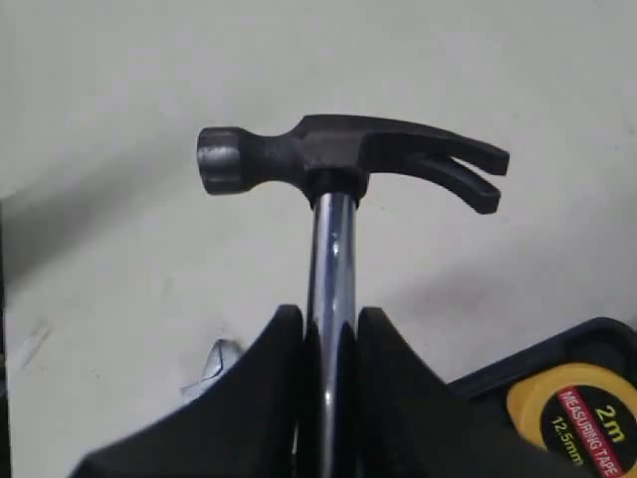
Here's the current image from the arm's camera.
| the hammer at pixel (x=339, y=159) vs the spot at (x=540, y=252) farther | spot at (x=540, y=252) |
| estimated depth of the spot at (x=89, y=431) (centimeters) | 36.3 |
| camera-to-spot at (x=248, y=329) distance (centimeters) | 34.2 |
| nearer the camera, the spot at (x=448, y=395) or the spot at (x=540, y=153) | spot at (x=448, y=395) |
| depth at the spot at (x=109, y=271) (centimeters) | 40.4 |
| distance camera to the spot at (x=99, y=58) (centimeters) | 50.4 |
